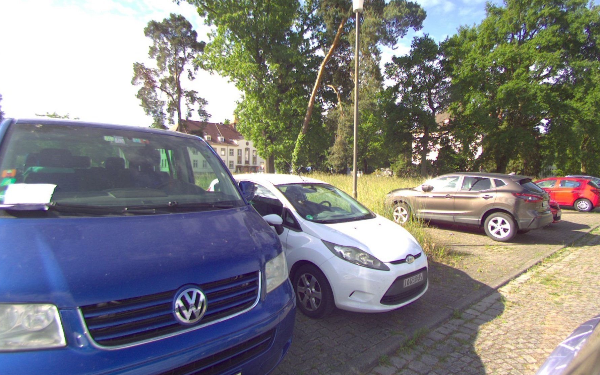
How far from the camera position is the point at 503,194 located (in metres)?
7.84

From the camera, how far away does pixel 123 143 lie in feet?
8.39

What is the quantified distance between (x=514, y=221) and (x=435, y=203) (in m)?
1.88

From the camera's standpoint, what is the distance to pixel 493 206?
26.2 feet

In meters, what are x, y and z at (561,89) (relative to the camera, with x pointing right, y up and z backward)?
(32.39, 11.71, -40.74)

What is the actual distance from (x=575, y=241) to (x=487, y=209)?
2.16 m

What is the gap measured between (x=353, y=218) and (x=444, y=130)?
125ft

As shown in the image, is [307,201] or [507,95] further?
[507,95]

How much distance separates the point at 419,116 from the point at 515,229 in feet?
107

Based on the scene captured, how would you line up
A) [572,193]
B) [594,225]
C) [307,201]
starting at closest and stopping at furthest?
[307,201] → [594,225] → [572,193]

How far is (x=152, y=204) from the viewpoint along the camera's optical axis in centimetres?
228

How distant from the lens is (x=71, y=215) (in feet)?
6.27

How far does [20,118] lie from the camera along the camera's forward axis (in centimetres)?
238

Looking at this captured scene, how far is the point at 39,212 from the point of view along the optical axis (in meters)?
1.89

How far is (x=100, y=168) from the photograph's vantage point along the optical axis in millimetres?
4802

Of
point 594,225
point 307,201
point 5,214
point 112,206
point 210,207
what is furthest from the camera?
point 594,225

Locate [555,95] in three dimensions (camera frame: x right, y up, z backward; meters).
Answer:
(29.96, 10.42, -38.52)

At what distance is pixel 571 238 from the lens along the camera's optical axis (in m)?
8.17

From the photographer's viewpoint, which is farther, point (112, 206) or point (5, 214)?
point (112, 206)

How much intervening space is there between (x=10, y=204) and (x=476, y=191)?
347 inches

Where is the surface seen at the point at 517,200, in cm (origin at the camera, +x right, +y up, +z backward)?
(501, -30, -764)

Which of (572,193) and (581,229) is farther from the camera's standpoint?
(572,193)

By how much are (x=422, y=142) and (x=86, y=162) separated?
1759 inches
